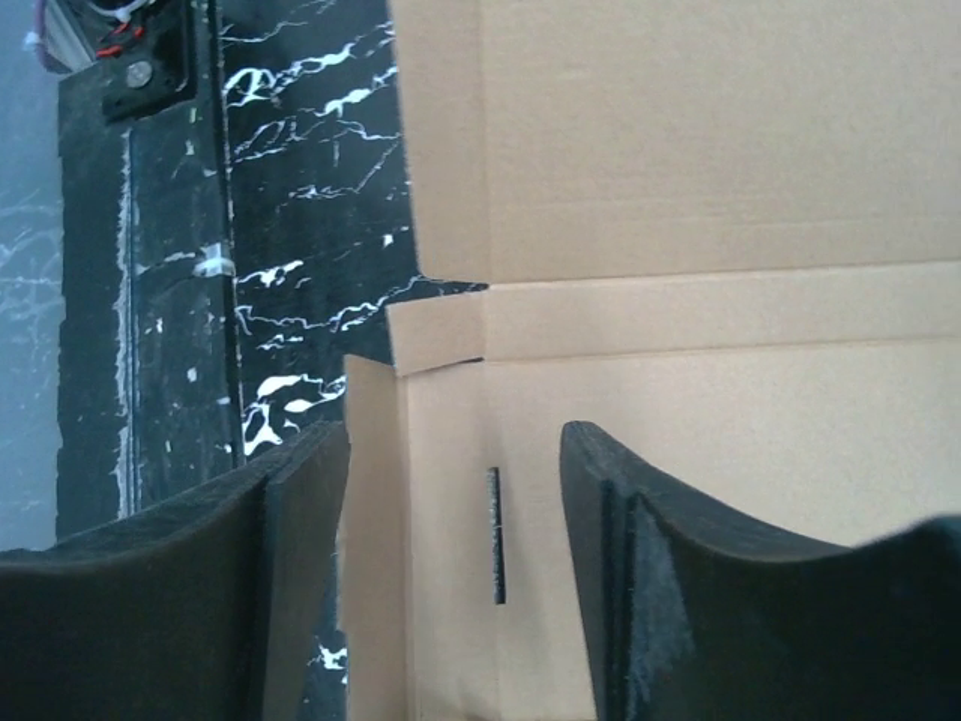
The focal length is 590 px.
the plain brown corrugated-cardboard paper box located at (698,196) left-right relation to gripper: right
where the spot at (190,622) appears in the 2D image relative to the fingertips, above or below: below
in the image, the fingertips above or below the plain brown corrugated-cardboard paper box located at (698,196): below
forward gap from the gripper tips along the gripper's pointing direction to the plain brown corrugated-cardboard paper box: 9 cm
